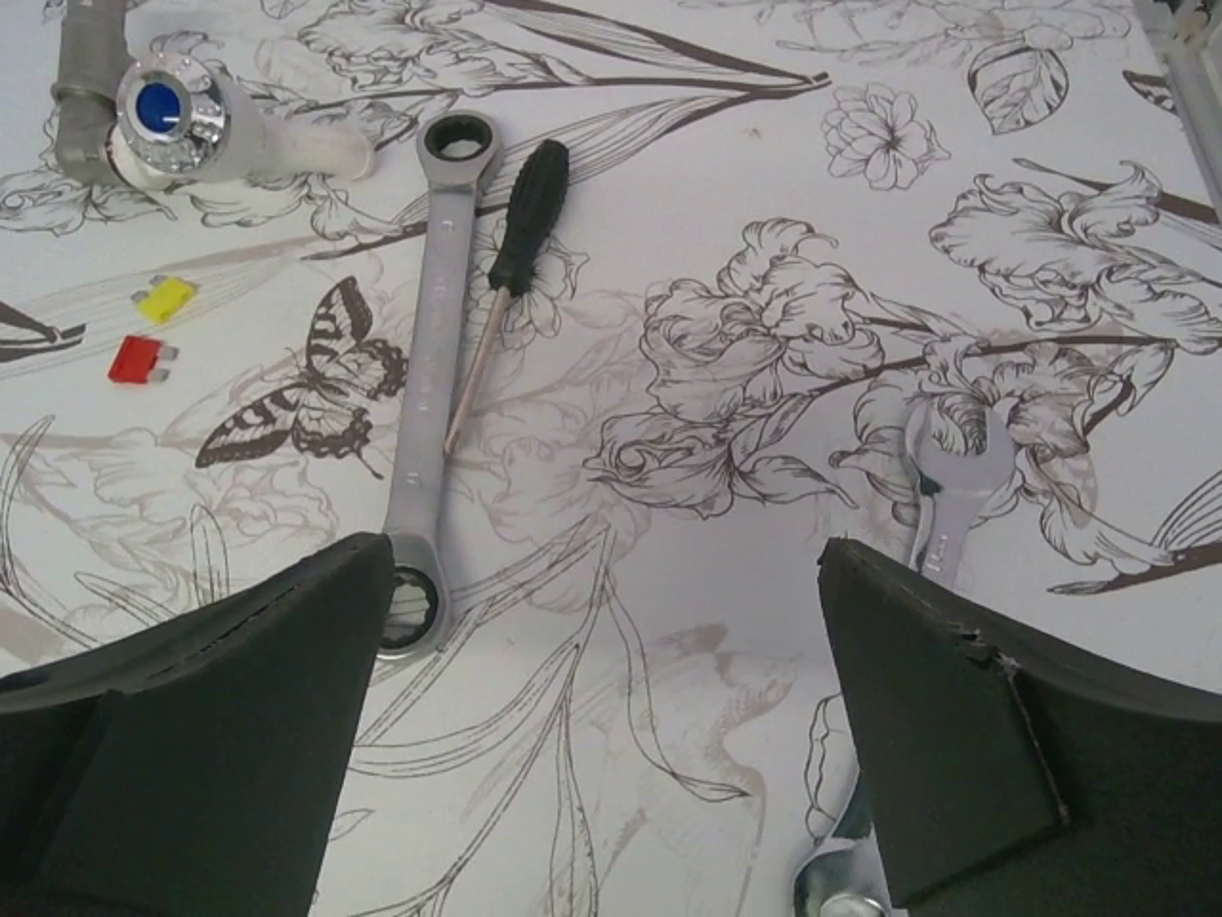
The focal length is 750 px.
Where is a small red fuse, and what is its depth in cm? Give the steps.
Pixel: (138, 358)
Opposite edges: (118, 353), (167, 374)
Size in the image = √((167 − 118)² + (374 − 353)²) = 53 px
True size ≈ 2.0 cm
Distance from the camera = focal length × true size / size in the image = 750 × 2.0 / 53 = 28.3 cm
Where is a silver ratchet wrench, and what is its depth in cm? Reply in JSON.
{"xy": [461, 144], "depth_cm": 32.4}
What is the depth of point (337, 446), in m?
0.264
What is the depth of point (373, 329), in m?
0.285
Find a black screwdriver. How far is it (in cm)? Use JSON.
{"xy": [537, 199], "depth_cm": 29.6}
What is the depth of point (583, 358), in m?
0.280
